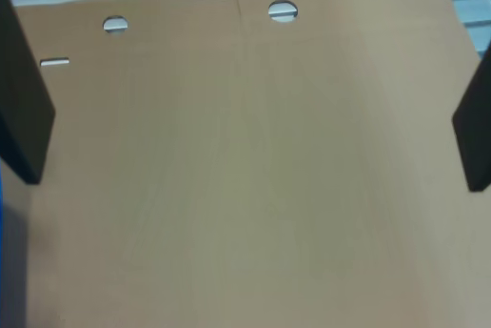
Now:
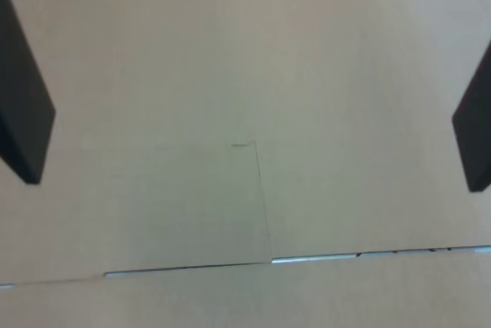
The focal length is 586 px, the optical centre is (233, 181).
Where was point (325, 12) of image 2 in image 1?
[357, 225]
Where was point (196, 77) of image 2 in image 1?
[260, 303]
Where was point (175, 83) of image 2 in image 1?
[244, 311]
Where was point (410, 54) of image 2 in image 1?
[429, 263]
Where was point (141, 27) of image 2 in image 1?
[212, 256]
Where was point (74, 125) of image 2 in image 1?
out of view
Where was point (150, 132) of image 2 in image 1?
out of view
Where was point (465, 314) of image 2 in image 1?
out of view
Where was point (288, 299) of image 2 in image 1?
out of view
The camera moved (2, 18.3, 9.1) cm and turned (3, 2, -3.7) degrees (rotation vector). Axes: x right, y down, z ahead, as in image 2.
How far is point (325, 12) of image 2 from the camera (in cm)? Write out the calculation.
Same point in image 1: (357, 225)
Lens distortion: small
Corrected for the turn = (357, 225) rotated by (-3, -2, 3.7) degrees = (332, 263)
Parallax in y = 263 - 12 = 251 px
Pixels from centre = 263 - 181 = 82 px
Depth = (focal length × move down - pixels from centre × move ahead) / parallax = (586 × 18.3 - 82 × 9.1) / 251 = (10723.8 - 746.2) / 251 = 9977.6 / 251 = 39.8 cm
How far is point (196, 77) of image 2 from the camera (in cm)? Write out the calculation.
Same point in image 1: (260, 303)
Lens distortion: small
Corrected for the turn = (260, 303) rotated by (-3, -2, 3.7) degrees = (231, 336)
Parallax in y = 336 - 77 = 259 px
Pixels from centre = 336 - 181 = 155 px
Depth = (focal length × move down - pixels from centre × move ahead) / parallax = (586 × 18.3 - 155 × 9.1) / 259 = (10723.8 - 1410.5) / 259 = 9313.3 / 259 = 36.0 cm
